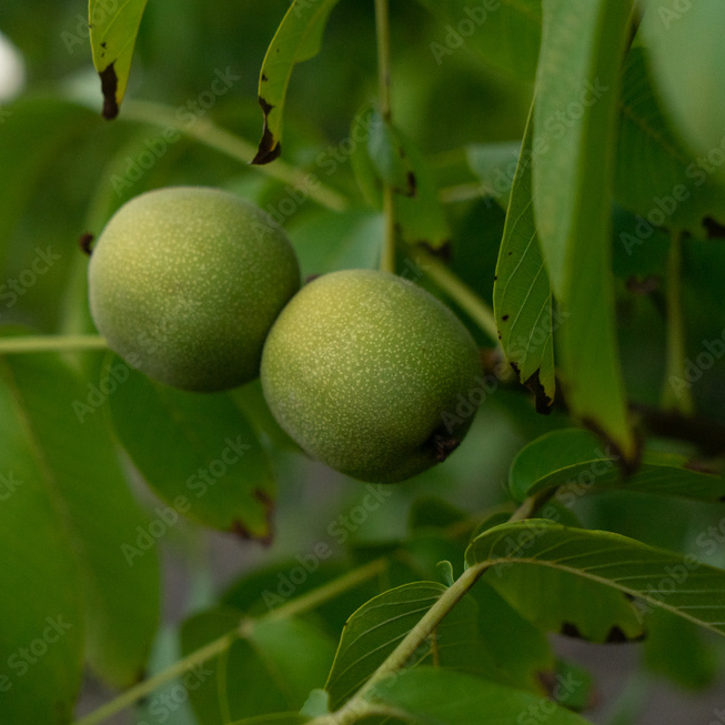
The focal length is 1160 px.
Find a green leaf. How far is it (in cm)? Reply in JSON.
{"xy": [92, 513], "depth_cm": 27.4}
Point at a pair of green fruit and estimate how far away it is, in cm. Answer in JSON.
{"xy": [299, 344], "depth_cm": 22.8}
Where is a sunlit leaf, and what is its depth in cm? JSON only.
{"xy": [194, 452], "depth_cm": 27.9}
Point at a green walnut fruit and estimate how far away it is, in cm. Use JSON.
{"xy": [371, 374], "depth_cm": 22.0}
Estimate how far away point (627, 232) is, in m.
0.26
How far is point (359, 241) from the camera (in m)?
0.27
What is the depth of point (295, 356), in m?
0.23
